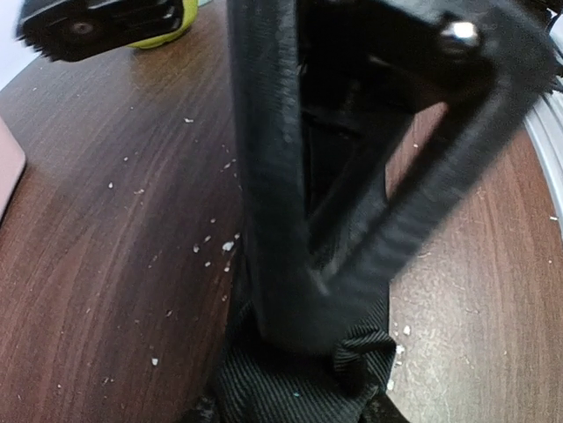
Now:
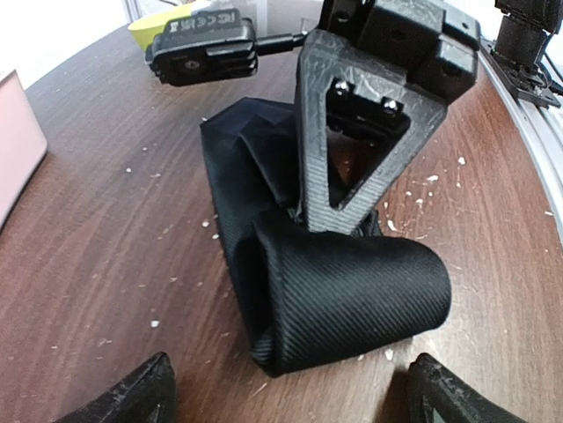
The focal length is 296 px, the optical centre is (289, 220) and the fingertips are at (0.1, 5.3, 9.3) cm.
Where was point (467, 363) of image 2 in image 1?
[466, 388]
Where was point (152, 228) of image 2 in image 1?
[141, 256]
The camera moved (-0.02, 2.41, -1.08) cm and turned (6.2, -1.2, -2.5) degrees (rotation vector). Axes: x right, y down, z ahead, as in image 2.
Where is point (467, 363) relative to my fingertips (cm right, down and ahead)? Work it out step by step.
Same point in image 1: (466, 388)
Lens distortion: too large to triangulate
Depth by eye ≈ 9.4 cm
Right of the camera ≈ 7.1 cm
Down from the camera ≈ 5.7 cm
From the fingertips = (right, down, depth) − fingertips = (7.1, 5.7, 9.4) − (0.1, 5.3, 9.3) = (7.0, 0.4, 0.1) cm
Would the fingertips close on that exact spot? no
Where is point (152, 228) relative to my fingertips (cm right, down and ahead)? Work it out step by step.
Same point in image 1: (141, 256)
Lens distortion: significant, but it mostly cancels in the depth
With the camera's turn undone = (141, 256) rotated by (-6.2, 1.2, 2.5) degrees = (144, 282)
Shift in y = 282 − 228 = 54 px
Pixels from centre = 282 − 220 = 62 px
Depth = (focal length × move down − pixels from centre × move ahead) / shift = (296 × 2.41 − 62 × (-1.08)) / 54 = (713.36 − (-66.96)) / 54 = 780.32 / 54 = 14.5 cm
Right of the camera ≈ -7.2 cm
Down from the camera ≈ 0.4 cm
From the fingertips = (right, down, depth) − fingertips = (-7.2, 0.4, 14.5) − (0.1, 5.3, 9.3) = (-7.3, -4.9, 5.2) cm
Would the fingertips close on that exact spot? no
